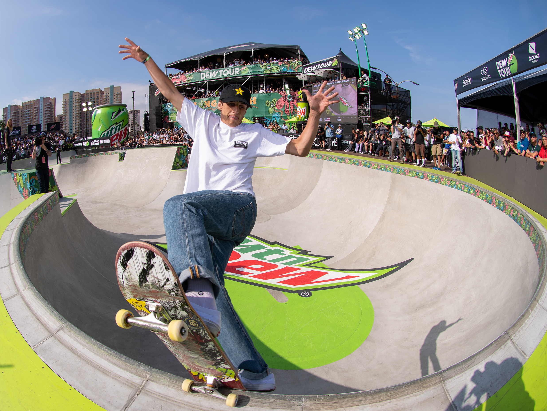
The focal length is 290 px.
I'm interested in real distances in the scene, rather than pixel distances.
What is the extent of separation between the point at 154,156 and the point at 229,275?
11.5 m

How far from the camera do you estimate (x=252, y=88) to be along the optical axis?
123ft

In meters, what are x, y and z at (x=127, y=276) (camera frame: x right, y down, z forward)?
(-0.76, 0.37, 1.53)

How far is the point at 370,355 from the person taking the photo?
4.45 meters

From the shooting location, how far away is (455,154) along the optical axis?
9285mm

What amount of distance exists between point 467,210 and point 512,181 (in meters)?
1.08

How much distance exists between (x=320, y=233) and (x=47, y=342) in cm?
833

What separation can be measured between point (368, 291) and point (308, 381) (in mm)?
2874

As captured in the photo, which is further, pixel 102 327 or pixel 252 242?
pixel 252 242

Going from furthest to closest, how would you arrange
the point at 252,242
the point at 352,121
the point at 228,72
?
the point at 228,72 → the point at 352,121 → the point at 252,242

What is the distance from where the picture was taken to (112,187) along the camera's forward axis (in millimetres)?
16208

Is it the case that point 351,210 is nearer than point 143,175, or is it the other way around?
point 351,210

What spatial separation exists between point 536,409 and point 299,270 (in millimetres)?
5848

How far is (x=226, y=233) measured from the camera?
1.90 meters

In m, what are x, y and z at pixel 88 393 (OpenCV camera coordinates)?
(-0.97, 0.99, 1.55)

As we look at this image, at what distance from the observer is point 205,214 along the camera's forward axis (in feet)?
5.68

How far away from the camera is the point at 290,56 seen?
133 feet

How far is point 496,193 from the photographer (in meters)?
6.36

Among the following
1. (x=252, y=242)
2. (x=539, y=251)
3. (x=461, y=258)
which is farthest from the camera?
(x=252, y=242)

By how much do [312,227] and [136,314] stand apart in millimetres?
6123

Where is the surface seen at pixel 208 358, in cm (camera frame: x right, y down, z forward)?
(-35, 82, 157)

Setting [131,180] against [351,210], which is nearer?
[351,210]

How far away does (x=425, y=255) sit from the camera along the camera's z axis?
6.83 m
